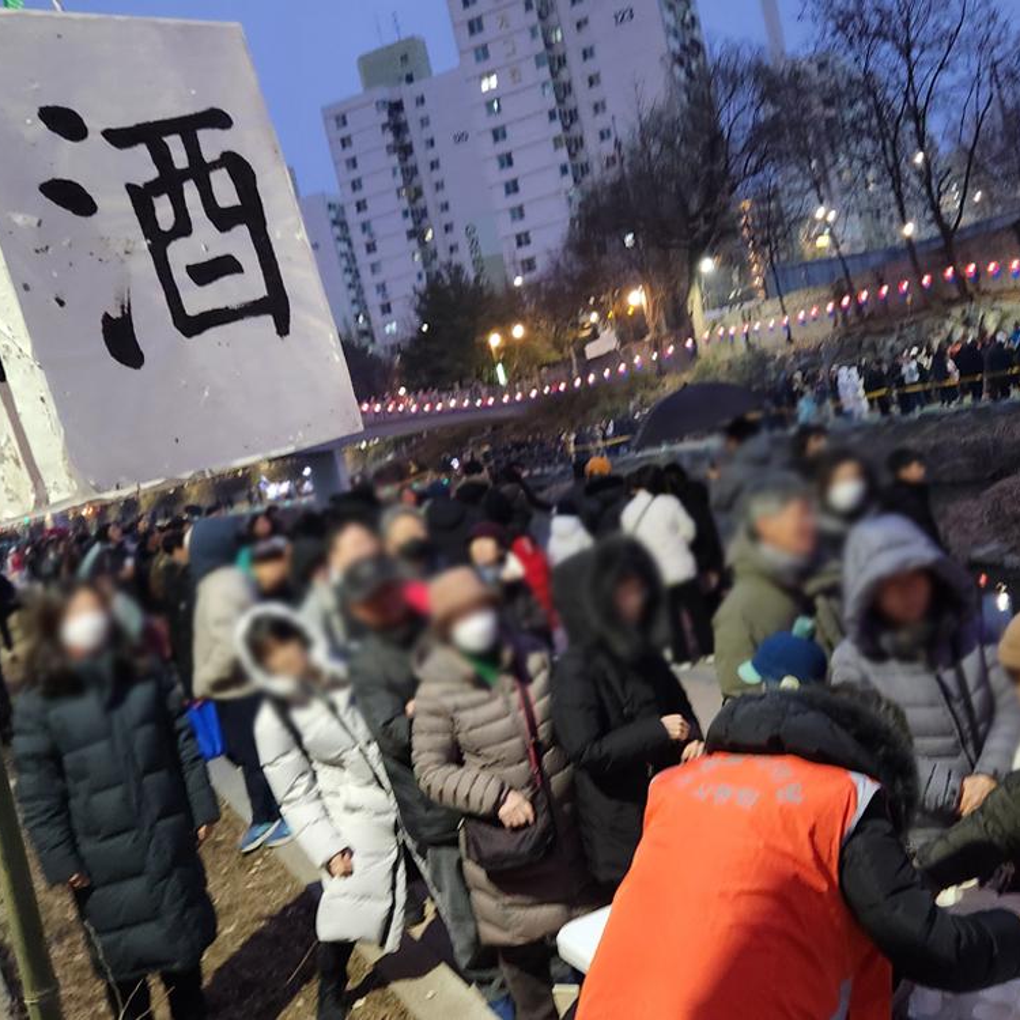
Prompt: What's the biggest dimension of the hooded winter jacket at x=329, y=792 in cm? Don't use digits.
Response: One hundred twenty-one centimetres.

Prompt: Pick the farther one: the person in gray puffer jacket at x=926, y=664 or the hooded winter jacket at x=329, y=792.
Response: The hooded winter jacket.

